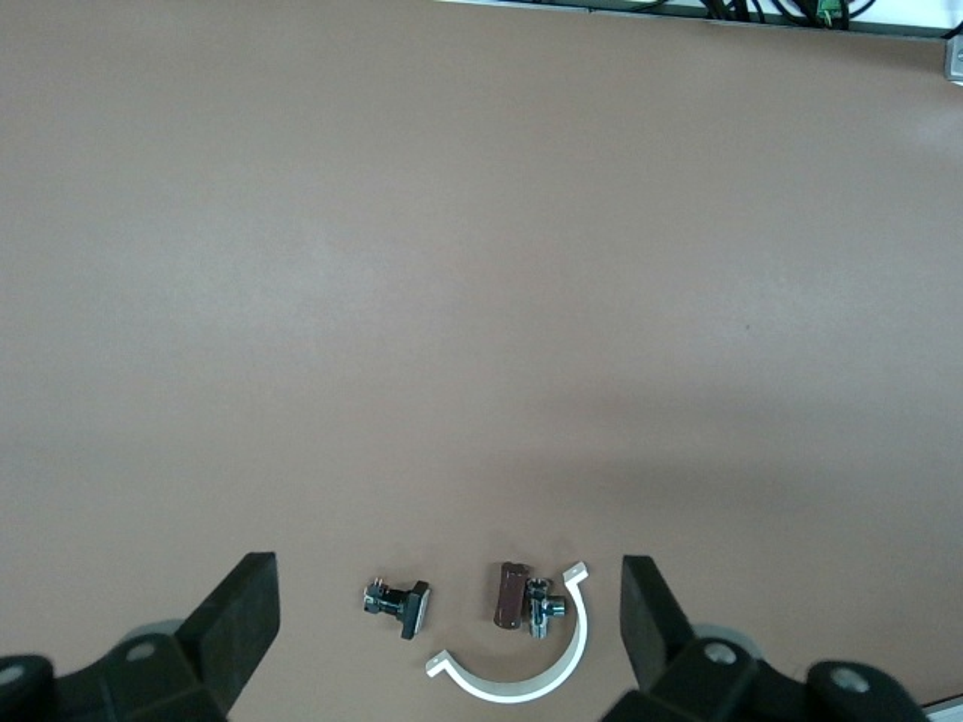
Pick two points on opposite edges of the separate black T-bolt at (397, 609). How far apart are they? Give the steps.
Physical span ≈ 6.4 cm
Edge pixels: (364, 608), (424, 610)
Span in pixels = √((424 - 364)² + (610 - 608)²) = 60 px
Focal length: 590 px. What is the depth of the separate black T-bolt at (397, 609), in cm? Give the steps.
Depth = focal length × physical span / span in pixels = 590 × 6.4 / 60 = 62.9 cm
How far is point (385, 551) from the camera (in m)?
0.617
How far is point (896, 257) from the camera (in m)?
0.614
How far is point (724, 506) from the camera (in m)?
0.625
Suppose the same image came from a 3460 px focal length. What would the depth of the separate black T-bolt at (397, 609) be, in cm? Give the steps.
Depth = focal length × physical span / span in pixels = 3460 × 6.4 / 60 = 369.1 cm
